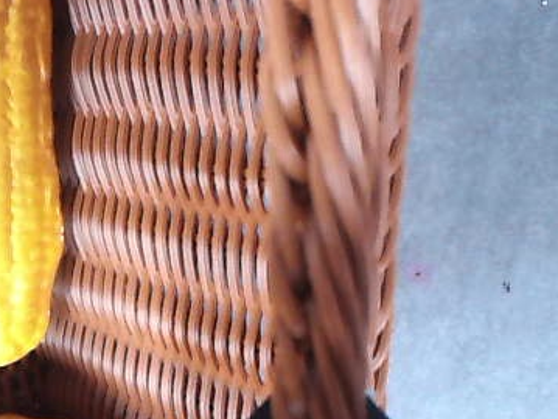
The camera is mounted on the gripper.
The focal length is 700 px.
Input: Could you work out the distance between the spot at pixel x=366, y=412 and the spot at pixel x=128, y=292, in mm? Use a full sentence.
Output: The vector from the spot at pixel x=366, y=412 to the spot at pixel x=128, y=292 has a length of 121 millimetres.
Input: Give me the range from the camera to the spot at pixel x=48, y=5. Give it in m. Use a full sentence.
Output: Measured from the camera, the spot at pixel x=48, y=5 is 0.210 metres away.
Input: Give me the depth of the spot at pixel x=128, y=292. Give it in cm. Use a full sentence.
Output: Measured from the camera, the spot at pixel x=128, y=292 is 20.9 centimetres away.
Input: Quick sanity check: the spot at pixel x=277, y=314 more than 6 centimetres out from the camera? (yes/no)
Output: Yes.
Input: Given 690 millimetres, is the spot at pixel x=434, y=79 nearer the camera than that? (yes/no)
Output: Yes.
